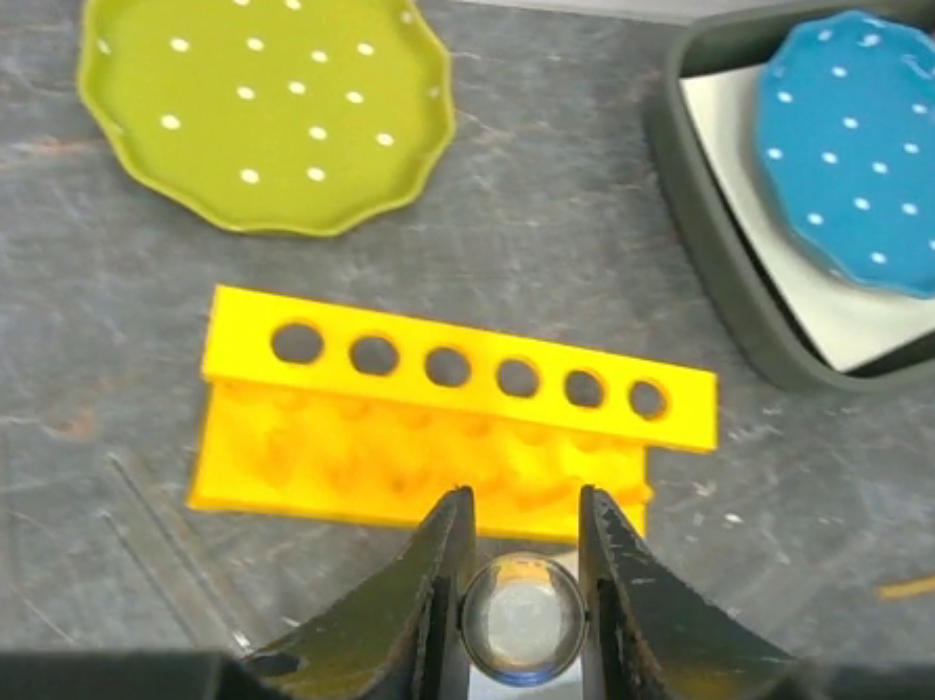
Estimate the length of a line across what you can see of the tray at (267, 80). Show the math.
Real size ≈ 19.1 cm
Opposite edges: (81, 65), (449, 93)
Size in the image = √((449 − 81)² + (93 − 65)²) = 369 px
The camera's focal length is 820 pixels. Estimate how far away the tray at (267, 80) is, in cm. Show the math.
Distance = focal length × real size / size in the image = 820 × 19.1 / 369 = 42.4 cm
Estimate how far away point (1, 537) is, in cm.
36.3
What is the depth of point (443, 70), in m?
0.478
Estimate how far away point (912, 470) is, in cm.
53.9
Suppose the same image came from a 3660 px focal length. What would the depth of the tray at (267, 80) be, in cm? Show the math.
Distance = focal length × real size / size in the image = 3660 × 19.1 / 369 = 189.4 cm
